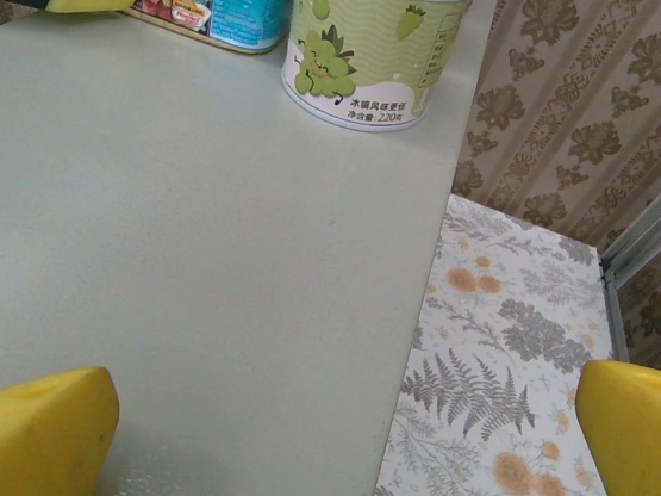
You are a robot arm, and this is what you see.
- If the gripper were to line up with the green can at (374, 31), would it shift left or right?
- right
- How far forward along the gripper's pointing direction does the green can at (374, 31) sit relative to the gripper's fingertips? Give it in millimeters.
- approximately 120 millimeters
